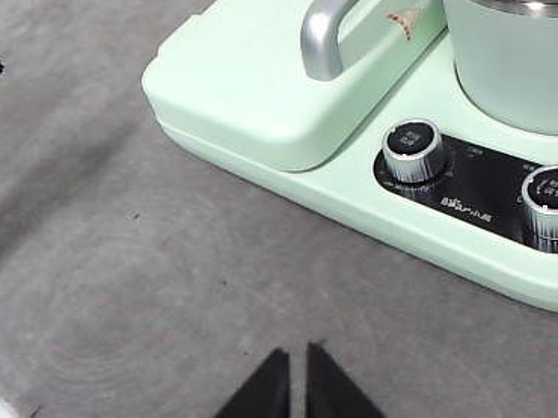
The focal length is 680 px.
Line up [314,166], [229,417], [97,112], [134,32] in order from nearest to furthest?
[229,417], [314,166], [97,112], [134,32]

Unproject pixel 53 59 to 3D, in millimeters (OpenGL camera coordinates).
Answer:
(-237, 158, -724)

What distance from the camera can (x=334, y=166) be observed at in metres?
0.413

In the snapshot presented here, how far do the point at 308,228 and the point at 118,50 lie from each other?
344mm

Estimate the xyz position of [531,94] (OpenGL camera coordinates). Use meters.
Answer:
(0.135, 0.061, -0.360)

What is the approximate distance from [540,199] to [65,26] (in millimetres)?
601

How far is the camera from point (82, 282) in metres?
0.501

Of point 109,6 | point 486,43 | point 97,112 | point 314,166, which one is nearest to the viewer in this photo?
point 486,43

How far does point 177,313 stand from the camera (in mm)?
453

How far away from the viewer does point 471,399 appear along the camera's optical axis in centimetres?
35.4

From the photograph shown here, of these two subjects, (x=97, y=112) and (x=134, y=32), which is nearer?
(x=97, y=112)

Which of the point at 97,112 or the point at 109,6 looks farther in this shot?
the point at 109,6

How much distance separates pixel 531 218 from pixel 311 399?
0.851ft

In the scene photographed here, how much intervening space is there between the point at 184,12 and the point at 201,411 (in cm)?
44.3

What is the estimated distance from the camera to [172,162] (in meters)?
0.555

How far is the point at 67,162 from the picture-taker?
0.601 m

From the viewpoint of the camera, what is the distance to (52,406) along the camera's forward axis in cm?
43.8

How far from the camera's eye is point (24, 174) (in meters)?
0.609

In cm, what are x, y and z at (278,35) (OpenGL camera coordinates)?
(0.0, 11.8, -46.3)

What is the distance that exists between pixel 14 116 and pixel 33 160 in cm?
8.5

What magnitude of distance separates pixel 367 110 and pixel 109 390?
239 millimetres

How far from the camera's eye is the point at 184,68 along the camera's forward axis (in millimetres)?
476
